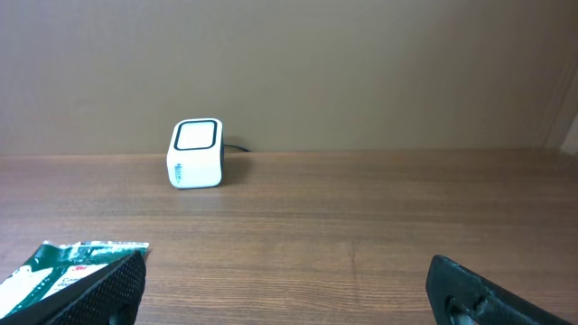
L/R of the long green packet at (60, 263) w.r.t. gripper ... Left.
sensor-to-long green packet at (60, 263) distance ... 351 millimeters.
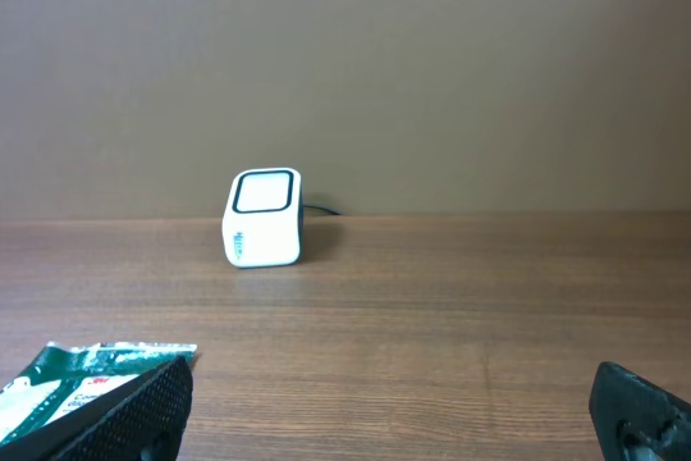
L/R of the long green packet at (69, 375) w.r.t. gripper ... Left.
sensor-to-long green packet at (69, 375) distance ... 349 millimeters.
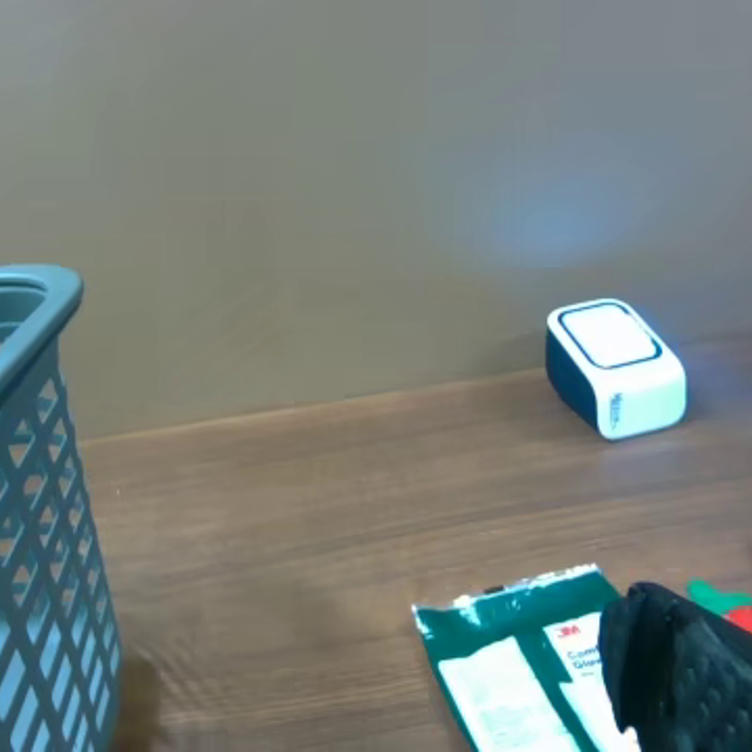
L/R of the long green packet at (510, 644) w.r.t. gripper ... Right.
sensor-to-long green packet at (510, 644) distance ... 428 millimeters.
